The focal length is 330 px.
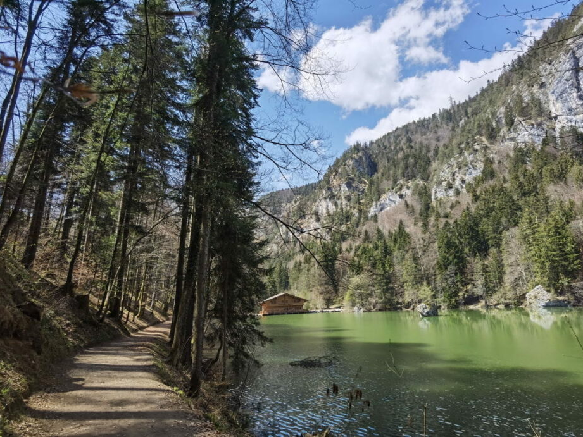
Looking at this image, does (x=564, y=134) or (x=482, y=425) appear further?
(x=482, y=425)

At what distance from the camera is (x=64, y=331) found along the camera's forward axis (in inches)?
374

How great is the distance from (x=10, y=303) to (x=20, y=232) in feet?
35.9

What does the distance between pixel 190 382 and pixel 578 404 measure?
1212 cm

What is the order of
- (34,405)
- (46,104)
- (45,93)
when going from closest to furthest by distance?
(34,405)
(45,93)
(46,104)

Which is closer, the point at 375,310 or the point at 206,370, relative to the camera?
the point at 206,370

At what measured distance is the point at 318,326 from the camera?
3866cm

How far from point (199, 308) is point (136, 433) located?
240 centimetres

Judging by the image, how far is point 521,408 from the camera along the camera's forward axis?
34.0 ft

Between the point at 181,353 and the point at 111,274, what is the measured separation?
13.7ft

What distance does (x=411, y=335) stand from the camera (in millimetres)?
27534

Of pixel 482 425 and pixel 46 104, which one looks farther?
pixel 46 104

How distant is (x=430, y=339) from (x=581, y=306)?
1255 inches

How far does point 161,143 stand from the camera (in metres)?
2.58

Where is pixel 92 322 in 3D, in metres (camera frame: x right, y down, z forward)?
(-6.89, 3.59, 11.79)

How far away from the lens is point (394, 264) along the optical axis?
68.5 metres

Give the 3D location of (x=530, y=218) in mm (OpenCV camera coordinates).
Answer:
(40534, 9, 55088)

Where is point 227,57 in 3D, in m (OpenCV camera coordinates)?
(-1.19, -3.01, 6.29)

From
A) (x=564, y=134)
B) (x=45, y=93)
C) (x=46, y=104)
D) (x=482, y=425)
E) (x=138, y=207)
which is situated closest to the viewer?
(x=564, y=134)

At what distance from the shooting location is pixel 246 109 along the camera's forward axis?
763 centimetres

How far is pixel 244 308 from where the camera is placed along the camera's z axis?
13.3 m

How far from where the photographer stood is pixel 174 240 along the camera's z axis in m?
15.8

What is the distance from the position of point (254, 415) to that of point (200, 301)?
5111 millimetres
